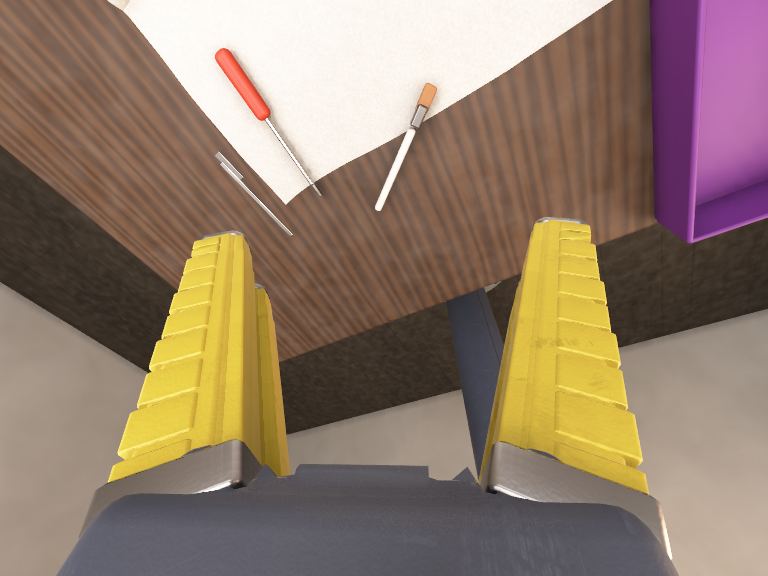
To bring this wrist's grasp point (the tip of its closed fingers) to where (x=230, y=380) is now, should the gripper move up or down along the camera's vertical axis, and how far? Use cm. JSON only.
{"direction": "down", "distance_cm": 3.4}

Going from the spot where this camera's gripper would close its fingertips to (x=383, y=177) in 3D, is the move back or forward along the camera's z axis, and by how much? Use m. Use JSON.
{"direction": "forward", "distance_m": 0.356}

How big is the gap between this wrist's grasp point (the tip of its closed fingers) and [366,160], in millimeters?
392

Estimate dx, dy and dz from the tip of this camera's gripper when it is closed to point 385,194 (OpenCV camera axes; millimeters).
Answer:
(1, -143, 361)

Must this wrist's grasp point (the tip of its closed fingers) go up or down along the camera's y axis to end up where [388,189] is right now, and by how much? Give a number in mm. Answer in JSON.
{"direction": "up", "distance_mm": 150}

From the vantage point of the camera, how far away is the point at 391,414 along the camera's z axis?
87.66 inches

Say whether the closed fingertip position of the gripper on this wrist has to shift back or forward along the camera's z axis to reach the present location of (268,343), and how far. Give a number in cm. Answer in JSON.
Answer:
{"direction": "back", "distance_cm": 2.3}

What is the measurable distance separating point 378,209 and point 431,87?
0.191 meters

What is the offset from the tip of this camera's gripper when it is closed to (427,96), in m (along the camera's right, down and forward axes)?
(0.057, -0.248, 0.269)

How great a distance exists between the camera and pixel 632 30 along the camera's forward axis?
0.379m

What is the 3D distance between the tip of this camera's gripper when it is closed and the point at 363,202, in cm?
41.0

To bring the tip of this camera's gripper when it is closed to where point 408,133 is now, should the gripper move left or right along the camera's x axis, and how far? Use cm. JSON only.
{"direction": "right", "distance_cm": 3.4}

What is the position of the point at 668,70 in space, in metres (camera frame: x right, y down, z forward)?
(0.342, -0.262, 0.370)

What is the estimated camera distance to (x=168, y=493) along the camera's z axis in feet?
0.173

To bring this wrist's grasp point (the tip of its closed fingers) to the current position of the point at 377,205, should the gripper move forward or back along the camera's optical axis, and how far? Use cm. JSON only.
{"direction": "forward", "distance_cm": 37.5}

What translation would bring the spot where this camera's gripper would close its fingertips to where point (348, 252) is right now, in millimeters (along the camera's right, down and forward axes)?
(-70, -58, 449)

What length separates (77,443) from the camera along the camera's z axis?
5.524 feet

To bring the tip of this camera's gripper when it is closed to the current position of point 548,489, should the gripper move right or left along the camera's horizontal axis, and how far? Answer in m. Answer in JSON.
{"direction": "right", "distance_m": 0.025}
